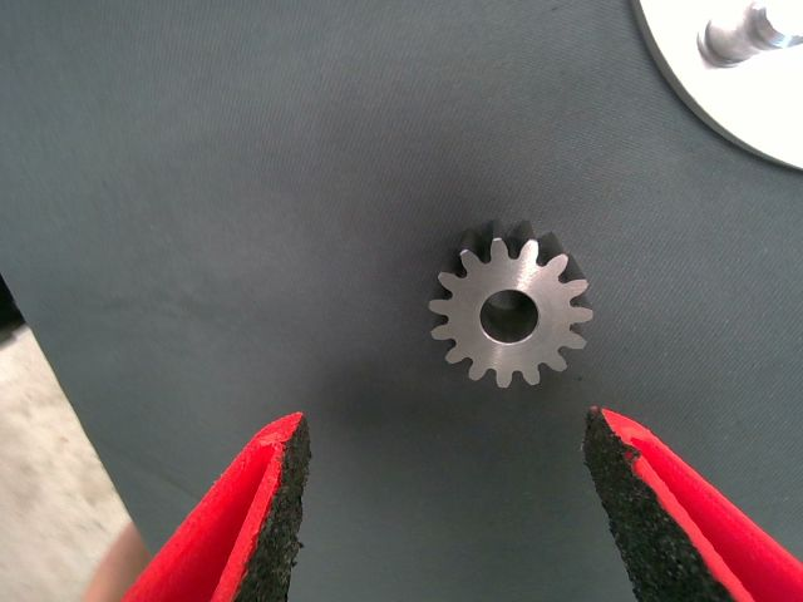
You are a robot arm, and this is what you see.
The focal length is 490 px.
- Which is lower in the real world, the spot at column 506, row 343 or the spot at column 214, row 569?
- The spot at column 506, row 343.
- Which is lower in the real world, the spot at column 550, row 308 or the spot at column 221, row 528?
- The spot at column 550, row 308.
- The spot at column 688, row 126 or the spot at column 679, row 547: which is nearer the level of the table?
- The spot at column 688, row 126.
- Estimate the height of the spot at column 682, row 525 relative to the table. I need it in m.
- Approx. 0.086 m.
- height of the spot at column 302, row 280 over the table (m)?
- Approx. 0.000 m.
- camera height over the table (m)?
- Approx. 0.141 m.
